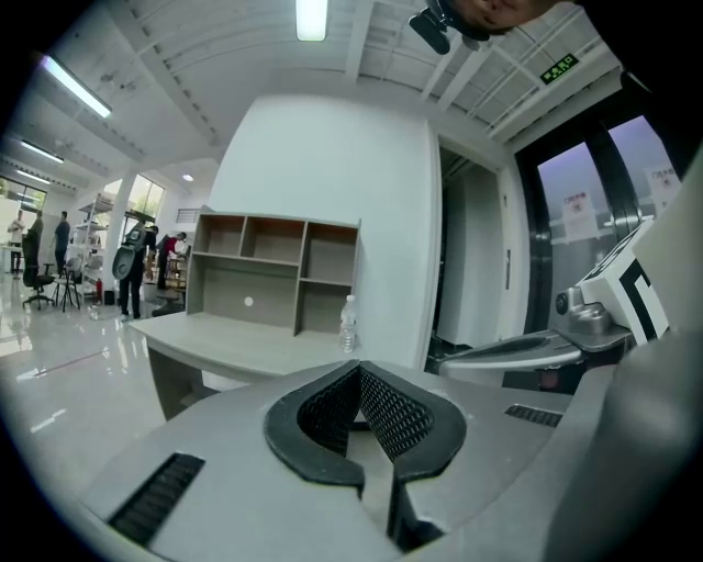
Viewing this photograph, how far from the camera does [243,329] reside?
2.164 feet

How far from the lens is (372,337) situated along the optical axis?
0.879 meters

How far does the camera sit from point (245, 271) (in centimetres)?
78.0

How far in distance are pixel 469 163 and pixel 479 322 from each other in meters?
1.917

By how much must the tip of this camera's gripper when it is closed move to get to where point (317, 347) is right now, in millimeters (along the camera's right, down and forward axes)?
(-155, 215, 517)

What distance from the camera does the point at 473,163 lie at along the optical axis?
1.522m

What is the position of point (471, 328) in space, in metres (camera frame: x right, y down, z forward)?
(1.335, 0.554, 1.634)

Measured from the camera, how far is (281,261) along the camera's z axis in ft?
2.332

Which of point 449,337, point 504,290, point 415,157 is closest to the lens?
point 415,157

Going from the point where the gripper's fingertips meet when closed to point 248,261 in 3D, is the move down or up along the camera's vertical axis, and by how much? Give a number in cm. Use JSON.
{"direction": "up", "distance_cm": 14.7}

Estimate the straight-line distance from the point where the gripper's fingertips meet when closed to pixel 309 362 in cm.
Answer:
46.5

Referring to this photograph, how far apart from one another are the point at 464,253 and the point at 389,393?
2220 mm

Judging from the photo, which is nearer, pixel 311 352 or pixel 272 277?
pixel 311 352

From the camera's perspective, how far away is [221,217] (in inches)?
27.09

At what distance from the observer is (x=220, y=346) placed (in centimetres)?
46.0

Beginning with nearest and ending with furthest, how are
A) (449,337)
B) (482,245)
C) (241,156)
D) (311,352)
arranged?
1. (311,352)
2. (241,156)
3. (482,245)
4. (449,337)

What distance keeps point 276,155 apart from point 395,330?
1.224m

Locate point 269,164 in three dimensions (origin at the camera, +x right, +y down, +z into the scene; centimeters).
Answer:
(-48.3, -66.1, 76.7)

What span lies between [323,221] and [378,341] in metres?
0.690

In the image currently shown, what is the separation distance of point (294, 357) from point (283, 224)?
0.605 metres

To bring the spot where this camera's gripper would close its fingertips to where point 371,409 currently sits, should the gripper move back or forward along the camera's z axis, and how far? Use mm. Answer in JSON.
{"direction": "back", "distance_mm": 23}

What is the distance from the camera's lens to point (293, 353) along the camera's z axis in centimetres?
53.5

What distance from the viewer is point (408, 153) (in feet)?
2.904

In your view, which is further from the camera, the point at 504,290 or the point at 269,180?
the point at 504,290

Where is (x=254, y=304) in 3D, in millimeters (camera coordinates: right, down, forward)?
(-528, 127, 790)

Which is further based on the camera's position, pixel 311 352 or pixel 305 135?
pixel 305 135

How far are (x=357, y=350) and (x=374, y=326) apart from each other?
0.819 feet
